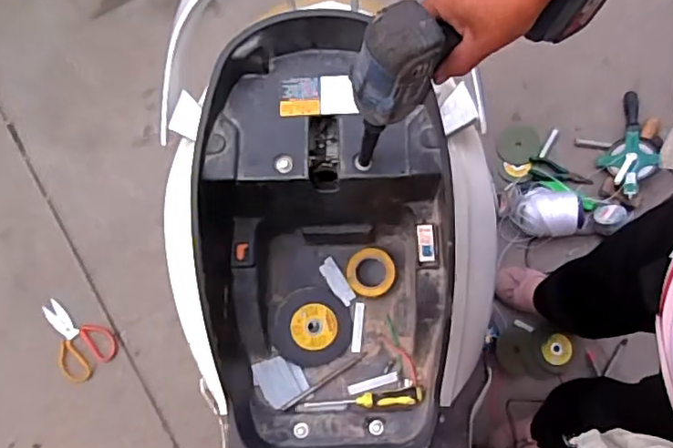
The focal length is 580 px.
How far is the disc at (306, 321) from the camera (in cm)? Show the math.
Opposite edges: (310, 287), (310, 367)
Actual size: about 11.0 cm
Apparent size = 367 - 287 = 80 px
Distance = focal length * actual size / apparent size = 580 * 11.0 / 80 = 79.8 cm
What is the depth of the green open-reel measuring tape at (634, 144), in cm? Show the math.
Opposite edges: (632, 91), (630, 201)
Actual size: about 26.4 cm
Apparent size = sqrt((632 - 630)^2 + (201 - 91)^2) = 110 px
Distance = focal length * actual size / apparent size = 580 * 26.4 / 110 = 139.2 cm
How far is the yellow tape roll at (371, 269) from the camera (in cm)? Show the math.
Opposite edges: (372, 246), (372, 299)
Actual size: about 7.6 cm
Apparent size = 299 - 246 = 53 px
Distance = focal length * actual size / apparent size = 580 * 7.6 / 53 = 83.2 cm
